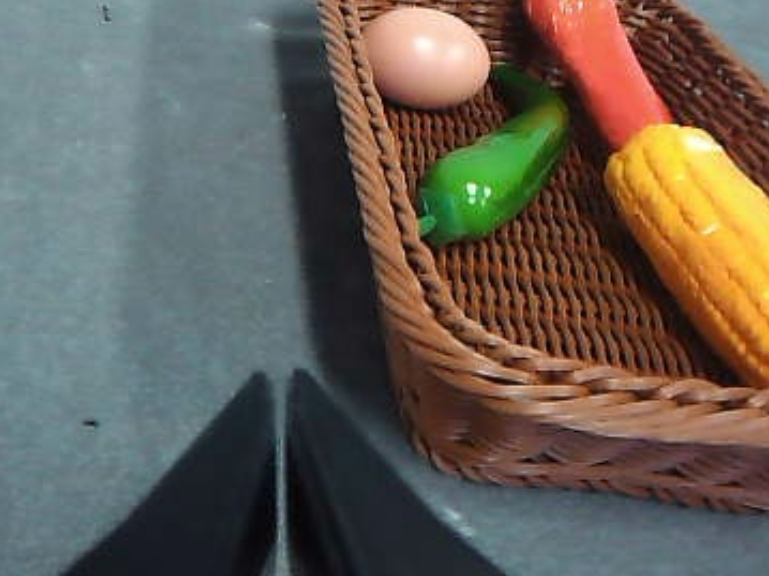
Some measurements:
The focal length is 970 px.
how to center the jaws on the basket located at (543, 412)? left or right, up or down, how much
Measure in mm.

58 mm right and 59 mm down in the tool frame.

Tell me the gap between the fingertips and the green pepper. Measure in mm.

233 mm away.

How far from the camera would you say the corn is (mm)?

Roughly 315 mm.

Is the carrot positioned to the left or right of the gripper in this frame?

From what I can see, right.

